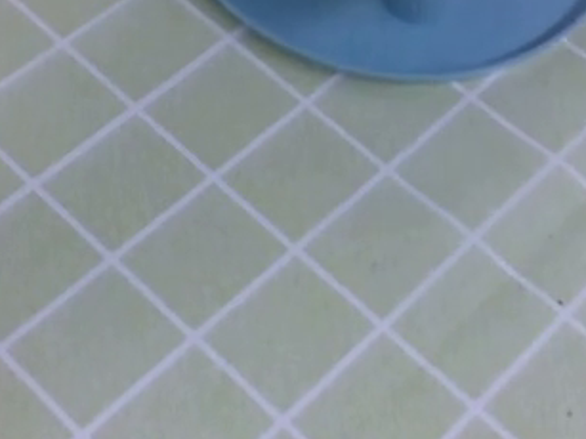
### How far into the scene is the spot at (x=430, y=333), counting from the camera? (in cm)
Around 38.9 centimetres.

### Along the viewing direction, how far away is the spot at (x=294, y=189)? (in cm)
Around 41.3 centimetres.

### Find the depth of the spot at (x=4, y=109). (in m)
Around 0.418 metres.

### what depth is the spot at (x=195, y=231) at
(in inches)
Around 15.7 inches.

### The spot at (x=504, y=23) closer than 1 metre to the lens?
Yes.

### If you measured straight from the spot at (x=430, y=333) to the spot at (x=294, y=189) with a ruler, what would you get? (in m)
Around 0.071 metres.

